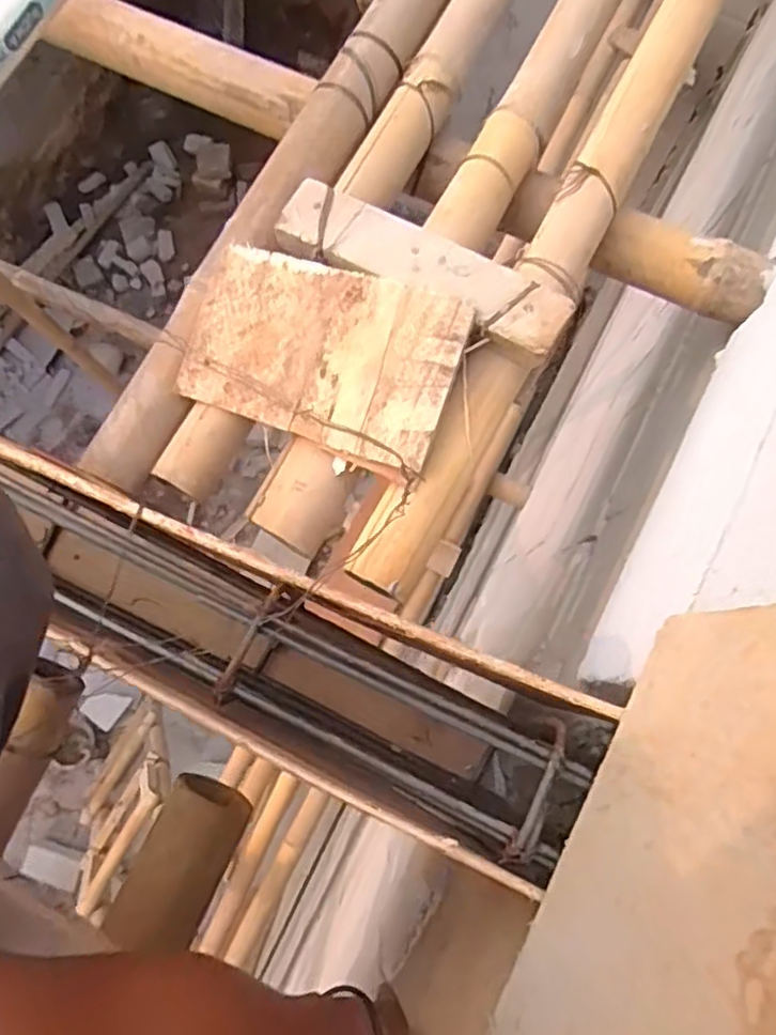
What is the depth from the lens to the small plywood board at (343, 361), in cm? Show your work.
Opposite edges: (200, 307), (446, 397)
Actual size parallel to the image plane: about 21.9 cm
Size in the image = sqrt((446 - 200)^2 + (397 - 307)^2) = 262 px
Focal length: about 700 px
Depth = focal length * actual size / size in the image = 700 * 21.9 / 262 = 58.5 cm
